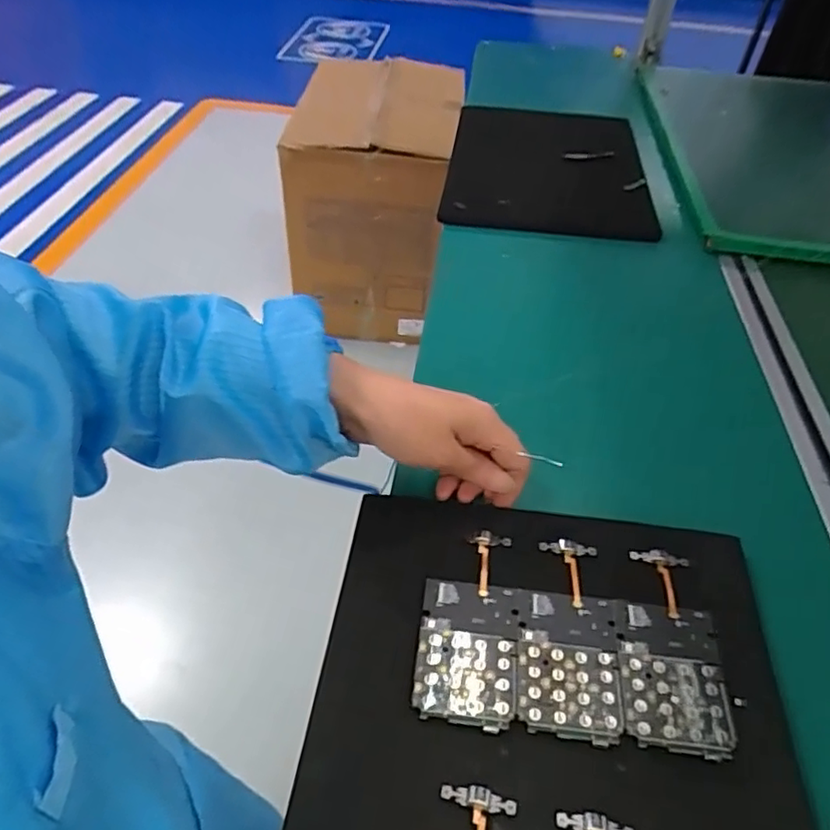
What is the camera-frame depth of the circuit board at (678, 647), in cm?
34.9
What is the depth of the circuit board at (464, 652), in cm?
35.8
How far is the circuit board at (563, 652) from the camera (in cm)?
35.4
